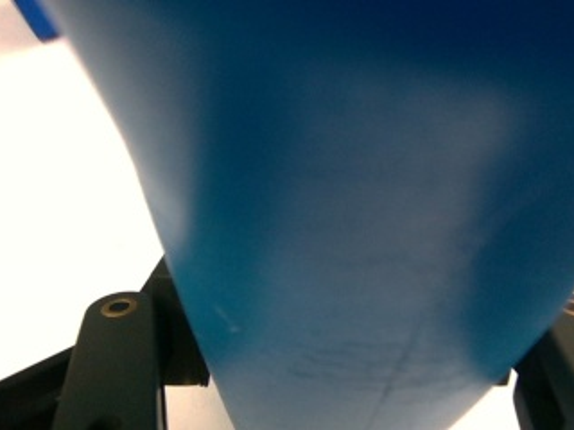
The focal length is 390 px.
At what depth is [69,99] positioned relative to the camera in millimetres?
278

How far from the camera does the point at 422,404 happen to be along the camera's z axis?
76mm

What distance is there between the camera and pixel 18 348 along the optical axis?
0.581ft

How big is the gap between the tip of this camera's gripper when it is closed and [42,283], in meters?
0.158

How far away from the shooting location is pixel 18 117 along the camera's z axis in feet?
0.887

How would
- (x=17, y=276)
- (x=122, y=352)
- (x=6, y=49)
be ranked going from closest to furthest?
(x=122, y=352)
(x=17, y=276)
(x=6, y=49)

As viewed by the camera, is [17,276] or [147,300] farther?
[17,276]

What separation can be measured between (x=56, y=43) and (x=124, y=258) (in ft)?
0.763

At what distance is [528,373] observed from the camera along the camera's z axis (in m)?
0.071

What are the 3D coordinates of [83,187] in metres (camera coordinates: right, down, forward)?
(-0.122, -0.017, 0.231)

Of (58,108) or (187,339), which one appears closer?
(187,339)

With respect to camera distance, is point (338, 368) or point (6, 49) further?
point (6, 49)

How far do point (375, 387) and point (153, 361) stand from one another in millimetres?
38

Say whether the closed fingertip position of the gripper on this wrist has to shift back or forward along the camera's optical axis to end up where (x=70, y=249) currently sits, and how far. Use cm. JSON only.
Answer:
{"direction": "forward", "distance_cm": 9.3}

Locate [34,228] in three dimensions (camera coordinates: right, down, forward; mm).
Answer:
(-141, 8, 215)

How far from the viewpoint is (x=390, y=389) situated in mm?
70

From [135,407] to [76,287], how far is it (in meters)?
0.166

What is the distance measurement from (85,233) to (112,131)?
0.261 ft

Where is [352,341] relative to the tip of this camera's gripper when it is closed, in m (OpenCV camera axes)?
(0.002, 0.013, -0.054)

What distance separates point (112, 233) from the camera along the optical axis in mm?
210

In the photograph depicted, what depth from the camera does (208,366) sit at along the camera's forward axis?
0.082 meters

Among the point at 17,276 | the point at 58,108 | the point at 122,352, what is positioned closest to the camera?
the point at 122,352

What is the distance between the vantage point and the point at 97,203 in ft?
0.731

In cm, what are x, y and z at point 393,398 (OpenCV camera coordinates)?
(2.0, 3.4, 7.2)

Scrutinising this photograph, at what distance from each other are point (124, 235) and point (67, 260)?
0.031m

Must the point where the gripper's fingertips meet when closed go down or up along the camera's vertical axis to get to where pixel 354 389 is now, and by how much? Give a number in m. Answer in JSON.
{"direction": "down", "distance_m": 0.025}

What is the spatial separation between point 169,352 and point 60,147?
223 millimetres
